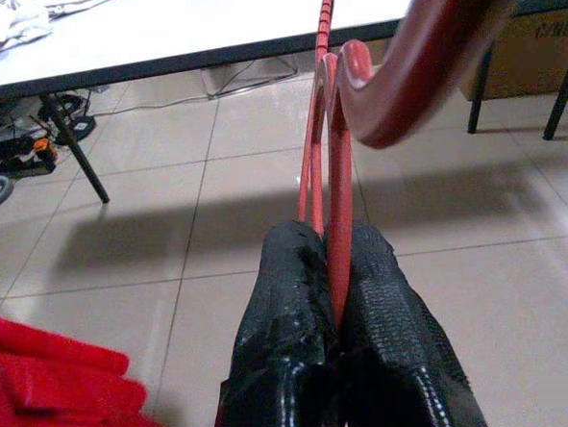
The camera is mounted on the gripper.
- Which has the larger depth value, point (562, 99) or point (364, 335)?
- Point (562, 99)
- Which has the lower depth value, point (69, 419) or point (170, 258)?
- Point (69, 419)
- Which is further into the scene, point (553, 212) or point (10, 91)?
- Point (553, 212)
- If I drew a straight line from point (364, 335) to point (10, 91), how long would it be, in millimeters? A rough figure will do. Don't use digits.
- Five hundred twenty-one millimetres
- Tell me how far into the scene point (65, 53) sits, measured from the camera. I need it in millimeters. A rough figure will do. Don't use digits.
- Four hundred seventy-two millimetres
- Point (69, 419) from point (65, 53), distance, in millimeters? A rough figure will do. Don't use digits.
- Four hundred two millimetres
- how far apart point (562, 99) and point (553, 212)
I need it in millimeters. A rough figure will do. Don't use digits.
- Three hundred sixty-two millimetres
